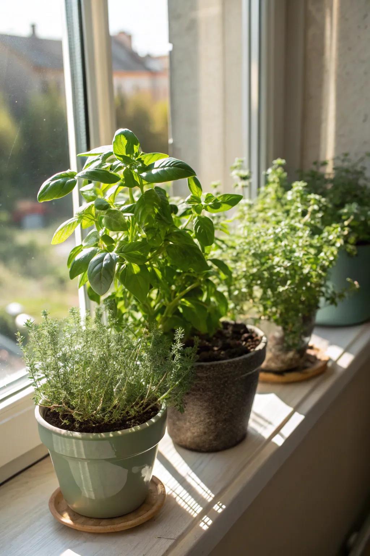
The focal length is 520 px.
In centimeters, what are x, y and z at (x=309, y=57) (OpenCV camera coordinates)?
(40, -71, 168)

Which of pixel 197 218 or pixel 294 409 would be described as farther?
pixel 294 409

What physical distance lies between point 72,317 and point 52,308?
27 cm

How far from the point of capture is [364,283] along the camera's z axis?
1.48 metres

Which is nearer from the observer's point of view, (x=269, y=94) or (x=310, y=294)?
(x=310, y=294)

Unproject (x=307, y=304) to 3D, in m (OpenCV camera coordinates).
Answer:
(0.27, 0.06, 1.17)

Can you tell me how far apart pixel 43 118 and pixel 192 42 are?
0.65m

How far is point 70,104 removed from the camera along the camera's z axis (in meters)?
0.98

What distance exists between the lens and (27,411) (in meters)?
0.91

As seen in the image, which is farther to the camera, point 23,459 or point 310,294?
point 310,294

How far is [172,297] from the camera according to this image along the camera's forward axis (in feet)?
2.94

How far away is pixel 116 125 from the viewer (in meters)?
1.10

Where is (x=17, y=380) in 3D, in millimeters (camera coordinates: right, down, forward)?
(-297, 181, 921)

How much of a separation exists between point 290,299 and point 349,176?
0.73 metres

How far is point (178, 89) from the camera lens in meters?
1.39

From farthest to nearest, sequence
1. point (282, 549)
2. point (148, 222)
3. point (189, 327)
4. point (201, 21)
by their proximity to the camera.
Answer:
point (201, 21) > point (282, 549) > point (189, 327) > point (148, 222)

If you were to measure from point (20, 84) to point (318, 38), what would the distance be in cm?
113

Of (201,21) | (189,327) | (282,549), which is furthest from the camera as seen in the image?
(201,21)

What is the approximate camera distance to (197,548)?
2.39 feet

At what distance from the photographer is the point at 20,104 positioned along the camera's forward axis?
2.87ft

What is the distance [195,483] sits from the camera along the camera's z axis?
87cm

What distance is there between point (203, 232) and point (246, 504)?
0.45m

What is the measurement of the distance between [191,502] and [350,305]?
2.95ft
